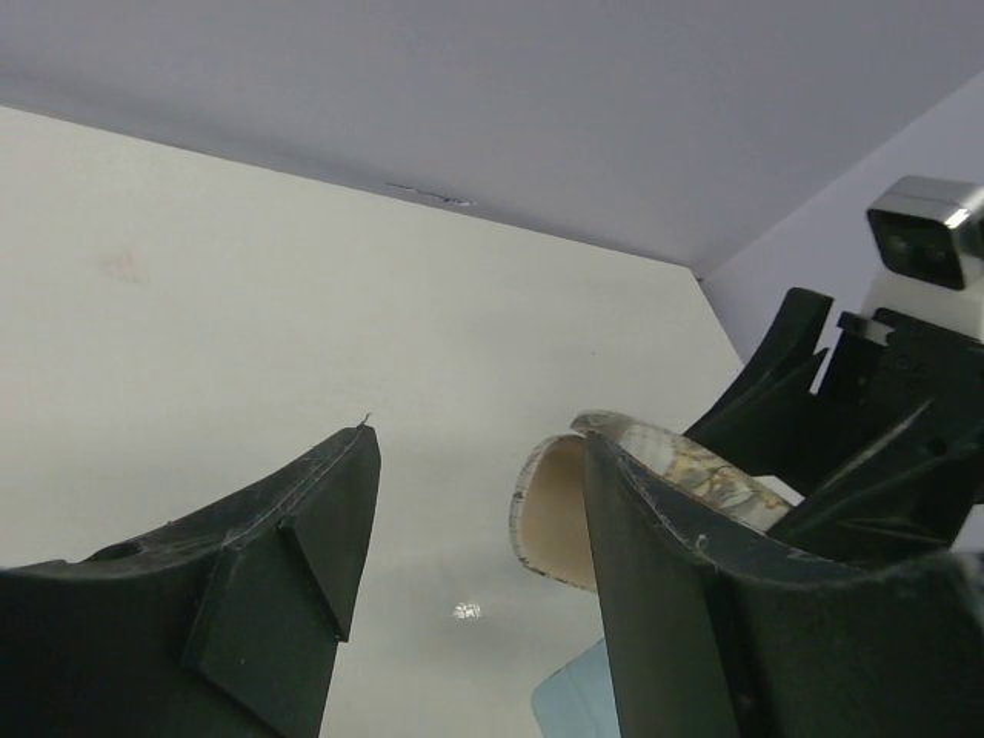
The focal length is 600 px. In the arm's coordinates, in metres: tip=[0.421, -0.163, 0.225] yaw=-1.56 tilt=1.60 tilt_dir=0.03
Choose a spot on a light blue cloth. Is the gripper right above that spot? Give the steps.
Light blue cloth: pixel (575, 700)
Where the gripper would land: (226, 651)
Offset right in the picture: about 0.220 m
Offset up in the picture: about 0.009 m (as if seen from straight overhead; perspective puts the point's pixel below the landing spot)
Picture right, in the arm's axes = (cos(yaw), sin(yaw)) = (cos(-1.56), sin(-1.56)) = (0.011, -1.000)
Picture up, in the arm's axes = (-sin(yaw), cos(yaw)) = (1.000, 0.011)
Move = offset right * picture right + offset up * picture up = 0.220 * (0.011, -1.000) + 0.009 * (1.000, 0.011) = (0.011, -0.220) m
Goal = tip + move = (0.421, -0.163) + (0.011, -0.220) = (0.432, -0.383) m
Length of the move = sqrt(0.011^2 + (-0.220)^2) = 0.220 m
Lined up (within 0.02 m)? 0.220 >= 0.02, so no
